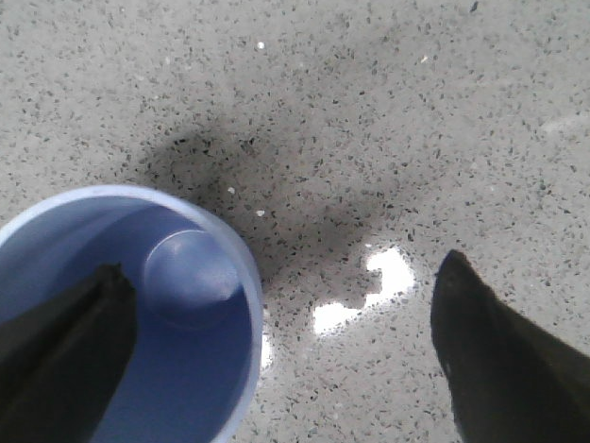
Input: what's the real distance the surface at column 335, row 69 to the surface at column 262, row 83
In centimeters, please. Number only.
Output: 3.6
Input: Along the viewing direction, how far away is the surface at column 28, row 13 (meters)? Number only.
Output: 0.224
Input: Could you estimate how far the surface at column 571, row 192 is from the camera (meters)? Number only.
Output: 0.225
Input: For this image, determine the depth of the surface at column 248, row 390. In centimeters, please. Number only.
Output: 11.9
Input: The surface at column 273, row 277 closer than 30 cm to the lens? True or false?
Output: True.
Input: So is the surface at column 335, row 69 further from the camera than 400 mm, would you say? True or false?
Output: False.
